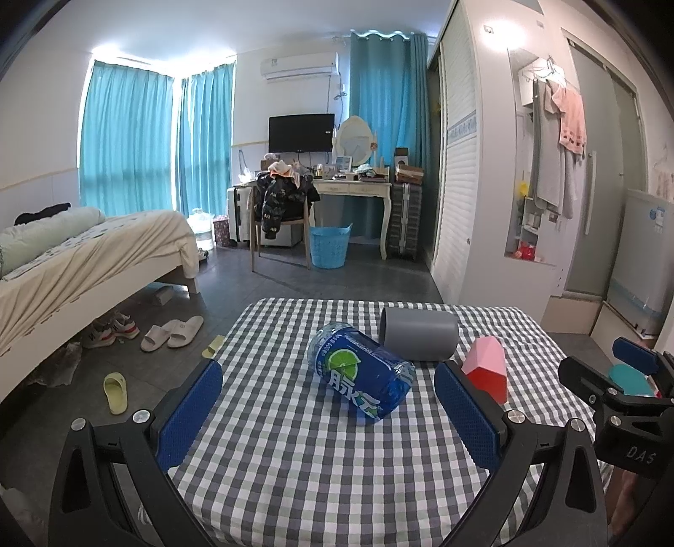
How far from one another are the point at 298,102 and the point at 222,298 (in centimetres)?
221.8

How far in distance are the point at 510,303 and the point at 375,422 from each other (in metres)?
1.292

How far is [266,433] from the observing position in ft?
0.734

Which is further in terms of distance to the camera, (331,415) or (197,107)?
(197,107)

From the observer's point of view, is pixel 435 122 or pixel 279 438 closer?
pixel 279 438

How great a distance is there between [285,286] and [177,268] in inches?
29.48

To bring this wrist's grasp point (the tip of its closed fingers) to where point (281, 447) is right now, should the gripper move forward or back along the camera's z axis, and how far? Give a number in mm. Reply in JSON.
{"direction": "forward", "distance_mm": 80}

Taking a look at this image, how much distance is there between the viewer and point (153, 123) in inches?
87.21

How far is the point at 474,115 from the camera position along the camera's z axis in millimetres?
938

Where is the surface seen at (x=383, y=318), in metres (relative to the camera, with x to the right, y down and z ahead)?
(0.078, 0.042, 0.355)

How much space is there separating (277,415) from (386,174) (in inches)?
95.60

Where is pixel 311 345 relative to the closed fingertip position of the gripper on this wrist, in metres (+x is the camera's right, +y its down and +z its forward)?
(-0.018, 0.030, 0.157)

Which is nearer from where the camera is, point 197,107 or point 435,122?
point 435,122

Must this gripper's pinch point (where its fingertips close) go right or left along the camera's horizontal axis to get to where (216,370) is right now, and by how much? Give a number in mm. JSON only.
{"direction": "left", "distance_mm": 47}

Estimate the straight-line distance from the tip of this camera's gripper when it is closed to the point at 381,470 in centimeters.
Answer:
14.9

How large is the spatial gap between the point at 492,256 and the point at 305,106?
7.848ft

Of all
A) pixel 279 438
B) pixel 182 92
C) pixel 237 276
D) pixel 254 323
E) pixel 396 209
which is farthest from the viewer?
pixel 182 92

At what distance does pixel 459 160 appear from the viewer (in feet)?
4.208

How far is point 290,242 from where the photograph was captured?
2.565m

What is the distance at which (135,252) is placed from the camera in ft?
3.478

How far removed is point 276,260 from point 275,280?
43.3 cm

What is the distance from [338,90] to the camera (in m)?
2.145

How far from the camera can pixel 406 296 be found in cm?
168.1

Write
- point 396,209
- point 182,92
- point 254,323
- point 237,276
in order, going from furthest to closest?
1. point 182,92
2. point 396,209
3. point 237,276
4. point 254,323

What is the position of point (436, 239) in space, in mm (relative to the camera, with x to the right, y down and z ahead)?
(869, -388, 1911)

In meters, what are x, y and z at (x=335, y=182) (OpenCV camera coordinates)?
(0.073, -0.940, 2.167)

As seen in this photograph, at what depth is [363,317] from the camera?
43.5 centimetres
